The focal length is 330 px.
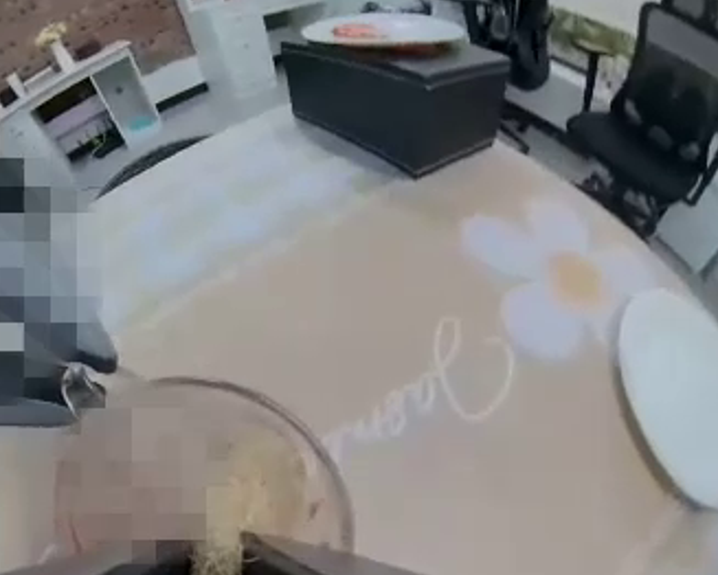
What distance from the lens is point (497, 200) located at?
317 millimetres

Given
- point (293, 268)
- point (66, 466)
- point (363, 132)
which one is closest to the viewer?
point (66, 466)

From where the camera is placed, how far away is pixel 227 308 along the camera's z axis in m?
0.228

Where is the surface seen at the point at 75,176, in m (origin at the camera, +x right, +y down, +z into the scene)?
(-2.055, -1.028, 1.979)

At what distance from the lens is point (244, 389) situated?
0.616 ft

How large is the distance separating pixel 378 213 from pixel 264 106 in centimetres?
252.0

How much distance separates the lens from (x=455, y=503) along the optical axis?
0.158m

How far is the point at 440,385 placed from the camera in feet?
0.656

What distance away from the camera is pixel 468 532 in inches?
5.86

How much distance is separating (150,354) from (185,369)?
34 mm

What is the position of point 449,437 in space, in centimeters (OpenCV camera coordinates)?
(5.4, 7.9, 18.0)

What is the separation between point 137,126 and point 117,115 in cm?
17.8

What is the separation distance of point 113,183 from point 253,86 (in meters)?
2.259

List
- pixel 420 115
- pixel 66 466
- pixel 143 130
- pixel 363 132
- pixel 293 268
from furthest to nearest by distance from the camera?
pixel 143 130 > pixel 363 132 > pixel 420 115 > pixel 293 268 > pixel 66 466

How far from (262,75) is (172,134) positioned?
0.821 meters

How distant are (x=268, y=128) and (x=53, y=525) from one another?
469 millimetres

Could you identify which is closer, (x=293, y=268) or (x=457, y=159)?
(x=293, y=268)

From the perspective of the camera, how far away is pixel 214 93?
102.60 inches

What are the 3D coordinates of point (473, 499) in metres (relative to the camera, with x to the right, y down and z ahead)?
(0.068, 0.104, 0.160)

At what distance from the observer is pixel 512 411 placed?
19.3cm

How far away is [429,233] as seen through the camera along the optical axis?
0.930 feet

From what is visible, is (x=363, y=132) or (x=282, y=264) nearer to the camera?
(x=282, y=264)
